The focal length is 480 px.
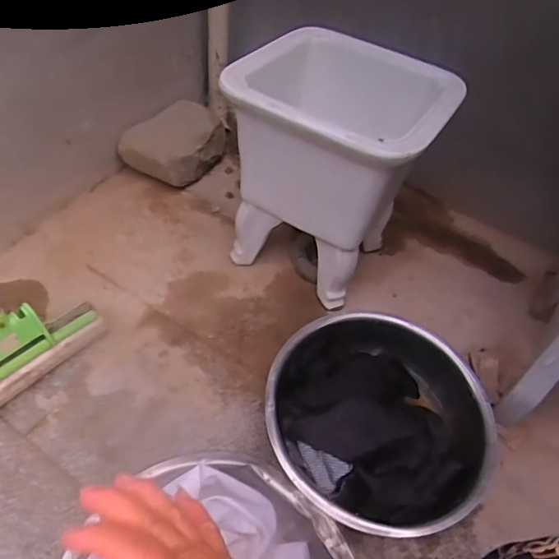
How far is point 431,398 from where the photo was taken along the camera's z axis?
0.811 metres

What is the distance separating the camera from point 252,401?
816 mm

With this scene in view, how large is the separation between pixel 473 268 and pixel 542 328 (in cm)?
20.6

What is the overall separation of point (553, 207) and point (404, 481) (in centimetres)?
77.0

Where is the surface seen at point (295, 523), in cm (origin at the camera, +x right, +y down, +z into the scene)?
(2.3, 34.3, 67.2)

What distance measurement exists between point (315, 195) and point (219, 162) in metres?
0.475

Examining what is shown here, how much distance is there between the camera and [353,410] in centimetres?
68.3

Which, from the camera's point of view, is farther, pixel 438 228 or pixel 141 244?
pixel 438 228

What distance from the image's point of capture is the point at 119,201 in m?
1.079

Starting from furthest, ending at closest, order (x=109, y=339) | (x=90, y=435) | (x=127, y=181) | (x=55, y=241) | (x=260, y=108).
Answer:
(x=127, y=181) > (x=55, y=241) > (x=109, y=339) > (x=90, y=435) > (x=260, y=108)

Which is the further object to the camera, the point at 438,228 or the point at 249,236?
the point at 438,228

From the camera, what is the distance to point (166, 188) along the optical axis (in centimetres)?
111.5

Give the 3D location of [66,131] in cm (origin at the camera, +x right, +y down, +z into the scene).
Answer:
(-43.4, -30.3, 97.7)

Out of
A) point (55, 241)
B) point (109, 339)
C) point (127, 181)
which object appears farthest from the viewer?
point (127, 181)

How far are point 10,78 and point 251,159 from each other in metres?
0.453

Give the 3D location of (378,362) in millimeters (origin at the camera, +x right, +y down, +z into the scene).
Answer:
(150, 126, 724)

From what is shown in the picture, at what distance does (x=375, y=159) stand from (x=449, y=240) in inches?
22.67

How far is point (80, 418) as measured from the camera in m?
0.777

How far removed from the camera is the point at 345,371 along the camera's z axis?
28.61 inches

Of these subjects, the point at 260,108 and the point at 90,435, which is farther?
the point at 90,435

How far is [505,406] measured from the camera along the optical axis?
0.789 metres

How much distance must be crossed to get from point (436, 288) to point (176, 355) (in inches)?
21.75

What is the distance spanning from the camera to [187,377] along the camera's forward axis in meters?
0.833
